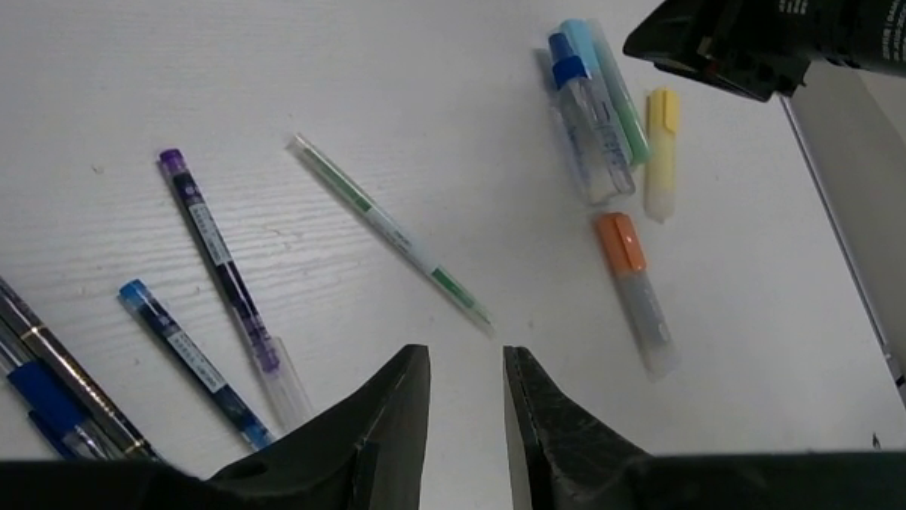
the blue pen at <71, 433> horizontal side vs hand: left
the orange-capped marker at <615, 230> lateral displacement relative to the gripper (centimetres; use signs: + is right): 10
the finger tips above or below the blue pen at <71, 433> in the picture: above
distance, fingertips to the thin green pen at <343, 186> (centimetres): 20
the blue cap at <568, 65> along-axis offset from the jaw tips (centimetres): 31
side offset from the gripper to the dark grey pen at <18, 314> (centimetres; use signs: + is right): -17
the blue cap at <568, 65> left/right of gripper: right
